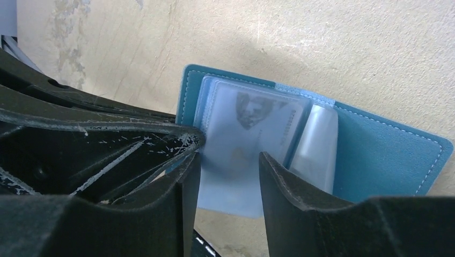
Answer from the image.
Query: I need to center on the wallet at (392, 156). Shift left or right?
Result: right
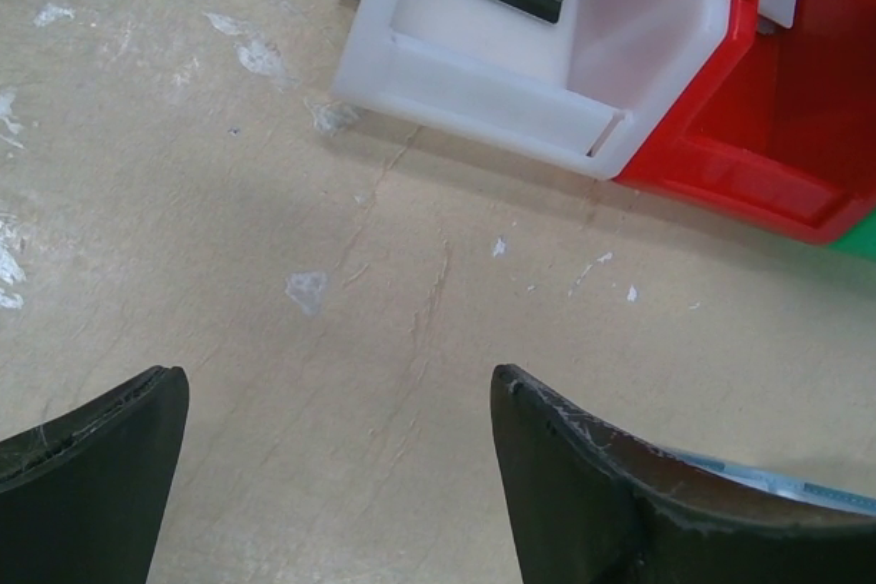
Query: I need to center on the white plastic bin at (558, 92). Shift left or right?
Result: right
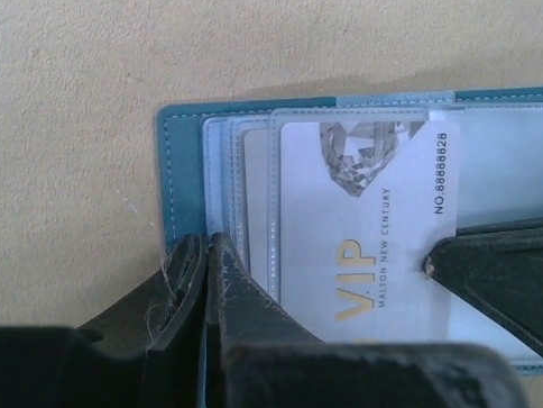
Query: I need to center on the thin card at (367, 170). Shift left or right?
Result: right
